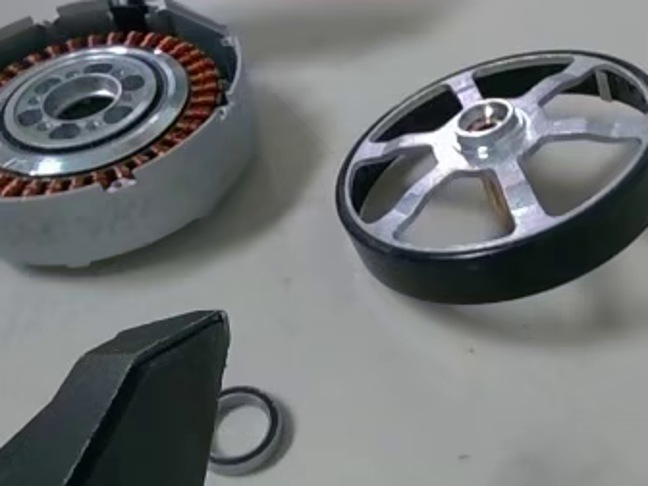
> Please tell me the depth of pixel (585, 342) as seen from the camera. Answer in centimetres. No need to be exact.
17
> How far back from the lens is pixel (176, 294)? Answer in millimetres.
202
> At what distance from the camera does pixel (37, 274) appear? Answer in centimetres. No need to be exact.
21
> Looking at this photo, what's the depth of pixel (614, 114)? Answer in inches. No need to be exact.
8
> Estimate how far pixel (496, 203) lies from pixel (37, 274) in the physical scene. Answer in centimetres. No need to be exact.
13
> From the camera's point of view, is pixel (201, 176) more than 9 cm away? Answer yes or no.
Yes
